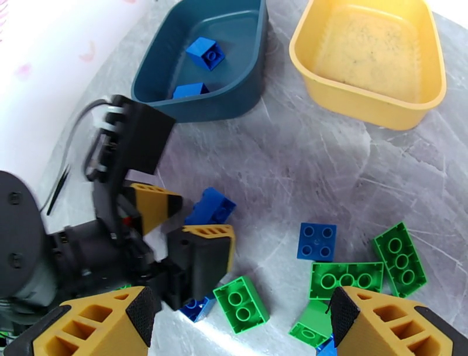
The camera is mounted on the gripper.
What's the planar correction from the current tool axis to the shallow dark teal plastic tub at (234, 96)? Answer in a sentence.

You'd move 7 mm left and 49 mm up.

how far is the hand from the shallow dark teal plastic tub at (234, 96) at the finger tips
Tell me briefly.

About 197 mm straight-line.

